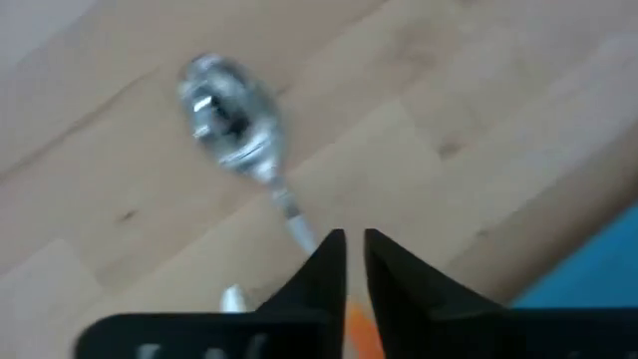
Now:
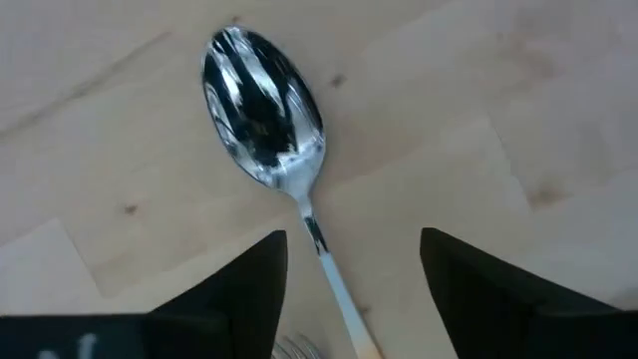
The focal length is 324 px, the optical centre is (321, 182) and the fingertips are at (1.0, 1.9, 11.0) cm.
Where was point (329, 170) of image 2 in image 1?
[289, 154]
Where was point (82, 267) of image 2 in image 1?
[83, 276]
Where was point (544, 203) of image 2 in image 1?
[450, 153]
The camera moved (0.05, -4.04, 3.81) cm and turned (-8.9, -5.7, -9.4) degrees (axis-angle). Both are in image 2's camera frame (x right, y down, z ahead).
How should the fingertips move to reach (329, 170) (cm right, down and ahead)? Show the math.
Match in image 1: (289, 154)
Lens distortion: small
With the camera's turn undone = (289, 154) rotated by (8.9, 5.7, 9.4) degrees = (330, 100)
Parallax in y = 100 - 170 = -70 px
Pixels from centre = 100 - 182 = -82 px
Depth = (focal length × move down - pixels from centre × move ahead) / parallax = (324 × (-4.04) - (-82) × 3.81) / (-70) = (-1308.96 - (-312.42)) / (-70) = -996.54 / (-70) = 14.2 cm
Right of the camera = (x - centre x) × depth / focal length = (329 - 321) × 14.2 / 324 = 0.4 cm
Down from the camera = (y - centre y) × depth / focal length = (170 - 182) × 14.2 / 324 = -0.5 cm
From the fingertips = (right, down, depth) - fingertips = (0.4, -0.5, 14.2) - (1.0, 1.9, 11.0) = (-0.6, -2.4, 3.2) cm
Between the fingers? no
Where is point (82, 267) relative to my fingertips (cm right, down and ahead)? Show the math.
Match in image 1: (83, 276)
Lens distortion: small
With the camera's turn undone = (83, 276) rotated by (8.9, 5.7, 9.4) degrees = (127, 186)
Parallax in y = 186 - 267 = -81 px
Pixels from centre = 186 - 182 = 4 px
Depth = (focal length × move down - pixels from centre × move ahead) / parallax = (324 × (-4.04) - 4 × 3.81) / (-81) = (-1308.96 - 15.24) / (-81) = -1324.2 / (-81) = 16.3 cm
Right of the camera ≈ -12.2 cm
Down from the camera ≈ 4.4 cm
From the fingertips = (right, down, depth) - fingertips = (-12.2, 4.4, 16.3) - (1.0, 1.9, 11.0) = (-13.2, 2.5, 5.3) cm
Between the fingers? no
